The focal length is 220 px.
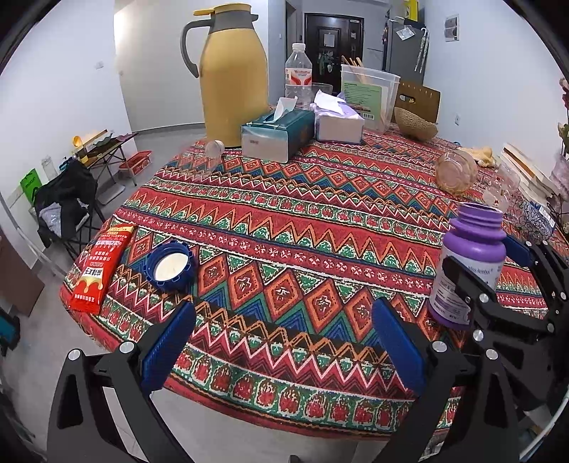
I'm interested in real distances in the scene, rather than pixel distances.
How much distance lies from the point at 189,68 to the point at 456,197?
550 millimetres

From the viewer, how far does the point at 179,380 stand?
0.130 m

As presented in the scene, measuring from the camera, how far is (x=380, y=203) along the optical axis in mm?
277

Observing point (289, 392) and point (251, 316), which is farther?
point (251, 316)

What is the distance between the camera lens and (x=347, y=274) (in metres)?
0.200

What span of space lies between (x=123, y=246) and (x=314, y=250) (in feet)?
0.747

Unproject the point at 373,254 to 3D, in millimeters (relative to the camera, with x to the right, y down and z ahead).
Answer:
(96, 16, 216)

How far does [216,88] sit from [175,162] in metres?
0.163

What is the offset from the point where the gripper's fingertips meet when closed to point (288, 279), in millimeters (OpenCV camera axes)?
(6, 1, 66)

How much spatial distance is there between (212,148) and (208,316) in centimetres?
29.6

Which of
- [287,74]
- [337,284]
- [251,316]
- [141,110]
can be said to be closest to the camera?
[251,316]

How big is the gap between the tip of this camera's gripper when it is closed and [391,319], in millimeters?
66

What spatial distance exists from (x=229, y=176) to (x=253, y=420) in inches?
12.27

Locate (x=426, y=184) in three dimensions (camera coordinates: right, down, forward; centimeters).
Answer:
(25.9, -9.9, 32.4)

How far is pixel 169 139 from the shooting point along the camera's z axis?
2513 millimetres

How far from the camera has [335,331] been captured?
0.530ft

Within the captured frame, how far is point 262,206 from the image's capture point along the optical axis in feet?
0.885

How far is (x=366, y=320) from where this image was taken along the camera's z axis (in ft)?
0.548

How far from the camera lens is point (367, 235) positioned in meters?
0.235

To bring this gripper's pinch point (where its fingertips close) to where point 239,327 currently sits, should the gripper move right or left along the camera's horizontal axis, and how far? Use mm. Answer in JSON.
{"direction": "left", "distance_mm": 35}

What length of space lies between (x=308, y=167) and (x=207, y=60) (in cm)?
27.9

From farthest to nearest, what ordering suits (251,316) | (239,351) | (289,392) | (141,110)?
(141,110) → (251,316) → (239,351) → (289,392)

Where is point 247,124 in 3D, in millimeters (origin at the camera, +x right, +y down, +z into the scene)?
(-58, -192, 326)

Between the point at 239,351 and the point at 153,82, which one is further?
the point at 153,82

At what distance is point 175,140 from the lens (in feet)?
8.054

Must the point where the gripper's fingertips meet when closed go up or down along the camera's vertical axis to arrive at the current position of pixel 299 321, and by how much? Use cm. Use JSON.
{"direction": "down", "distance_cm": 3.2}

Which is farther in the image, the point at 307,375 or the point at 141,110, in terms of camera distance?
the point at 141,110
